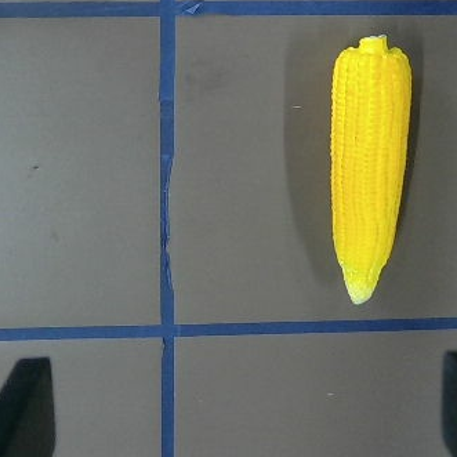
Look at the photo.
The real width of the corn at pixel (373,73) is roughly 4.6 cm.
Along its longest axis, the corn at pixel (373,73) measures 18.7 cm.
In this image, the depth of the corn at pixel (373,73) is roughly 40.3 cm.
